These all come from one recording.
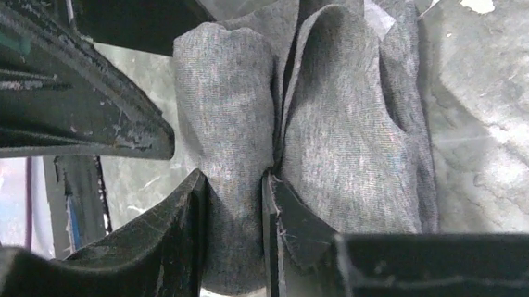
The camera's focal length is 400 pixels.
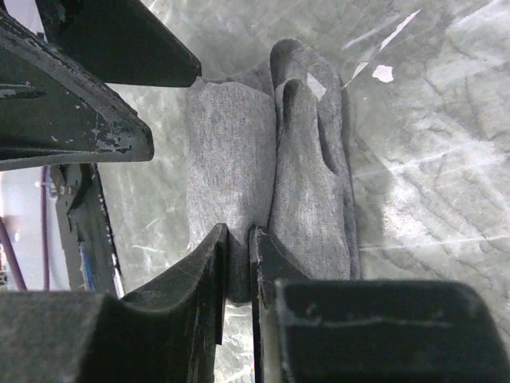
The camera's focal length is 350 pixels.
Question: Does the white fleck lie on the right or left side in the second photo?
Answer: right

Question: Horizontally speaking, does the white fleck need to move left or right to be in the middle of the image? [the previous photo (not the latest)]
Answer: left

